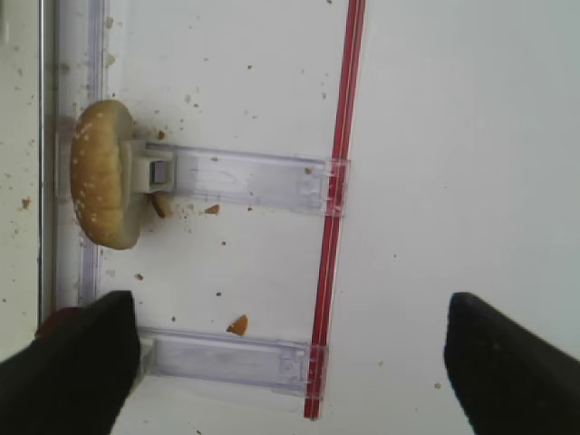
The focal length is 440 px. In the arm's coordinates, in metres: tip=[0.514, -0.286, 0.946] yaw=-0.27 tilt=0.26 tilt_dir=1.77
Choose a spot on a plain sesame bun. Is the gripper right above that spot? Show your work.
Plain sesame bun: at (102, 173)
Spot straight below the gripper: (322, 213)
Offset right in the picture ≈ -0.104 m
Offset up in the picture ≈ 0.032 m
Picture right, in the arm's axes = (cos(yaw), sin(yaw)) = (cos(-0.27), sin(-0.27)) = (0.964, -0.267)
Picture up, in the arm's axes = (-sin(yaw), cos(yaw)) = (0.267, 0.964)
Move = offset right × picture right + offset up × picture up = -0.104 × (0.964, -0.267) + 0.032 × (0.267, 0.964) = (-0.092, 0.059) m
Goal = tip + move = (0.514, -0.286) + (-0.092, 0.059) = (0.422, -0.227) m
Distance to move = √((-0.092)² + 0.059²) = 0.109 m
Lined up (within 0.02 m)? 0.109 ≥ 0.02, so no
